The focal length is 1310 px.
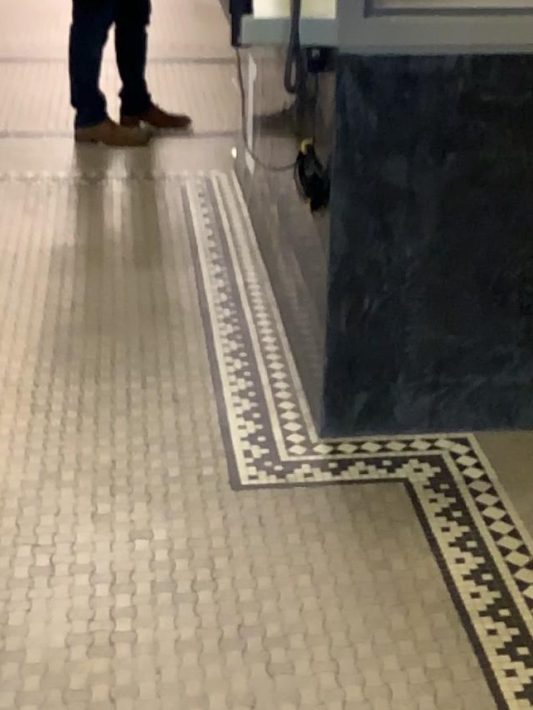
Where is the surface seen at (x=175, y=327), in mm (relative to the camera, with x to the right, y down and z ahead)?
(-265, -79, 3797)

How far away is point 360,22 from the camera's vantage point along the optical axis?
276cm

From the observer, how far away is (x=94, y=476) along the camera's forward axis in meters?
2.97

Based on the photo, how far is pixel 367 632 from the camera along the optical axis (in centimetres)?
244

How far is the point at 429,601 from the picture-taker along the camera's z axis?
2540 millimetres

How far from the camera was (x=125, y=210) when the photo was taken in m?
4.77

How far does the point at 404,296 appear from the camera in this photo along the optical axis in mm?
3032

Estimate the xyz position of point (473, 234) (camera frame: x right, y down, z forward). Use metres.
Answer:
(0.47, -0.27, 3.00)

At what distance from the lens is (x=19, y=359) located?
141 inches

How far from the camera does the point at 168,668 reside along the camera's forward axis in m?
2.33

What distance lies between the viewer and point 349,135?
2895 millimetres
